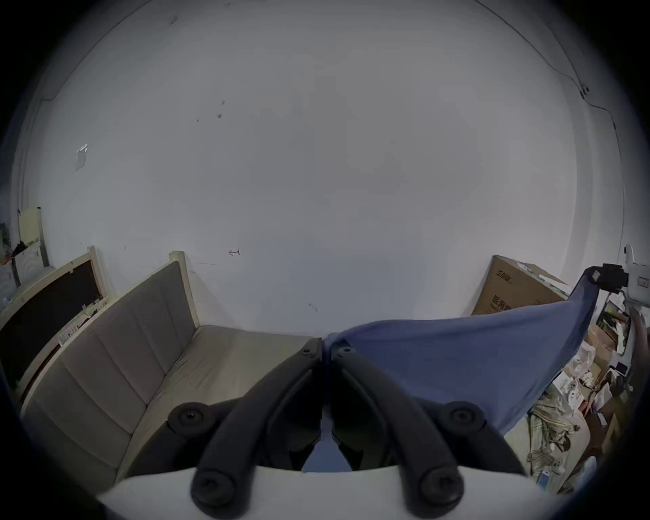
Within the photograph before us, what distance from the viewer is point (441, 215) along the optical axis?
69.4 cm

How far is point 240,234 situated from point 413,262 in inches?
28.06

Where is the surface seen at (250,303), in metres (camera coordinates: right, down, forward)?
(-0.331, 0.186, 0.796)

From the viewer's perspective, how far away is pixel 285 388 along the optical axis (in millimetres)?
63

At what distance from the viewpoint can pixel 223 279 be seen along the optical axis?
2.470 ft

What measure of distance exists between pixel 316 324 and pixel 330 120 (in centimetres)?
83.1

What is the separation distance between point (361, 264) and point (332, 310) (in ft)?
0.797

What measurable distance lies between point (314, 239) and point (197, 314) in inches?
27.70

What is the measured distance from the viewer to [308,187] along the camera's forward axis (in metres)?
0.644

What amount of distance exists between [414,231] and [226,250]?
76.0 cm

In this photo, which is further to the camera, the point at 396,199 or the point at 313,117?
the point at 396,199

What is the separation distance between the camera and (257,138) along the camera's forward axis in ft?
1.863

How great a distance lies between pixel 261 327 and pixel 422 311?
0.786 meters

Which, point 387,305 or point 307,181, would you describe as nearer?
point 307,181

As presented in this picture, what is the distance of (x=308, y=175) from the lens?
62.9cm

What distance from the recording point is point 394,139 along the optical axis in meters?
0.586

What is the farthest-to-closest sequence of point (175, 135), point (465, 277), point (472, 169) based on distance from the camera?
1. point (465, 277)
2. point (472, 169)
3. point (175, 135)

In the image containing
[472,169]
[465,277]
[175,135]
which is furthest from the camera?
[465,277]

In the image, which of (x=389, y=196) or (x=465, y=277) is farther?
(x=465, y=277)

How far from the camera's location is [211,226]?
671mm

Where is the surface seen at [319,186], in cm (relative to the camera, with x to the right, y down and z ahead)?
(-2.0, -26.1, 64.3)

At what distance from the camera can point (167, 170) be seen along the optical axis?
0.570m

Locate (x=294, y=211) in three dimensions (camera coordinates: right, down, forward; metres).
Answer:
(-0.110, -0.178, 0.671)
